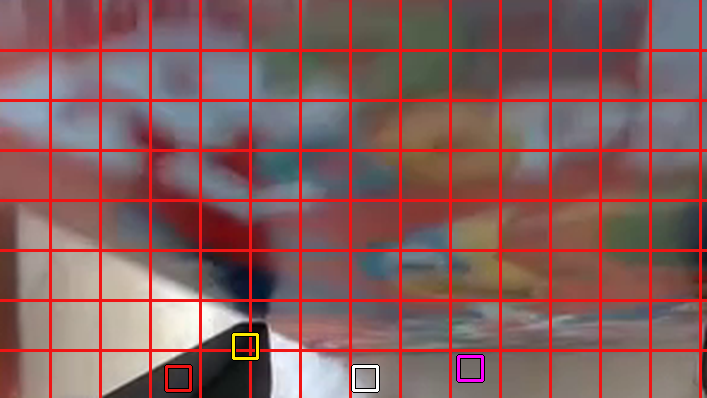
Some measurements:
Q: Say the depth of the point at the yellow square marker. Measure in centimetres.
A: Approx. 9.8 cm.
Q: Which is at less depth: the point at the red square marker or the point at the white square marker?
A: The point at the red square marker.
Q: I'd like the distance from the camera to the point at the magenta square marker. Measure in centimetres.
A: Approx. 13.4 cm.
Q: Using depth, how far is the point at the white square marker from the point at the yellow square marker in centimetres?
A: Approx. 4.6 cm.
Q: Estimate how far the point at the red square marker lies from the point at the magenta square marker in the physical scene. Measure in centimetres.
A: Approx. 6.3 cm.
